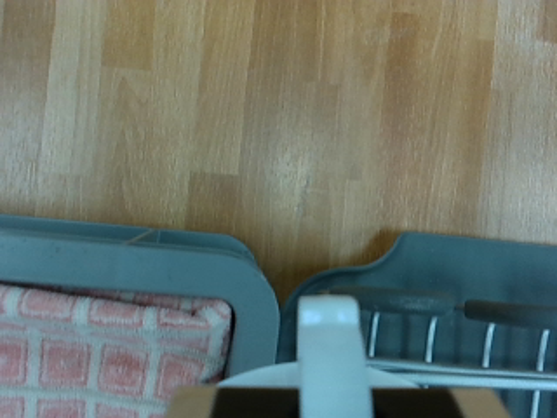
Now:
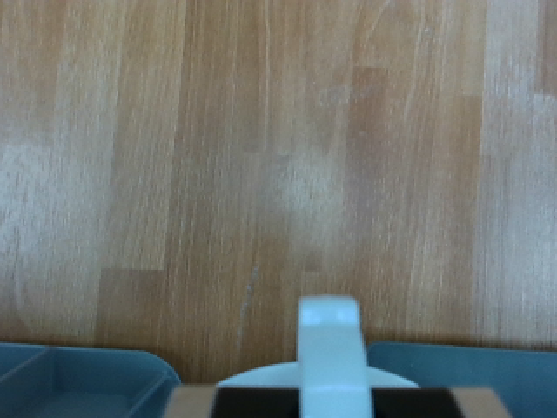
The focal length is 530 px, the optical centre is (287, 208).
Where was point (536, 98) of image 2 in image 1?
[538, 44]
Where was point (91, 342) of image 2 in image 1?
[182, 229]
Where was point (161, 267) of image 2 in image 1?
[236, 172]
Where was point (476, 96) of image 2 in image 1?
[489, 40]
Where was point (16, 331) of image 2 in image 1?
[123, 219]
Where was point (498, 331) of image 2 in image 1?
[498, 232]
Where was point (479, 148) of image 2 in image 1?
[490, 84]
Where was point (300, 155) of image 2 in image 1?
[347, 85]
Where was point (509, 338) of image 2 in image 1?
[506, 238]
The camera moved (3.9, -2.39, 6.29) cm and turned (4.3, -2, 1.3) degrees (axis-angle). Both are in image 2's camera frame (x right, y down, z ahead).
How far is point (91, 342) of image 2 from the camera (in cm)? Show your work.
In image 1: (182, 229)
Lens distortion: small
With the camera's turn undone = (182, 229) rotated by (-4.3, 2, -1.3) degrees = (201, 271)
Disparity in x = 201 - 91 = 110 px
Pixels from centre = 201 - 287 = -86 px
Depth = (focal length · move right - pixels from centre · move ahead) / disparity = (530 · 3.9 - (-86) · 6.29) / 110 = (2067 - (-540.94)) / 110 = 2607.94 / 110 = 23.7 cm
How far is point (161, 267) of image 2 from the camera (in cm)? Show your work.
In image 1: (236, 172)
Lens distortion: small
With the camera's turn undone = (236, 172) rotated by (-4.3, 2, -1.3) degrees = (254, 213)
Disparity in x = 254 - 161 = 93 px
Pixels from centre = 254 - 287 = -33 px
Depth = (focal length · move right - pixels from centre · move ahead) / disparity = (530 · 3.9 - (-33) · 6.29) / 93 = (2067 - (-207.57)) / 93 = 2274.57 / 93 = 24.5 cm
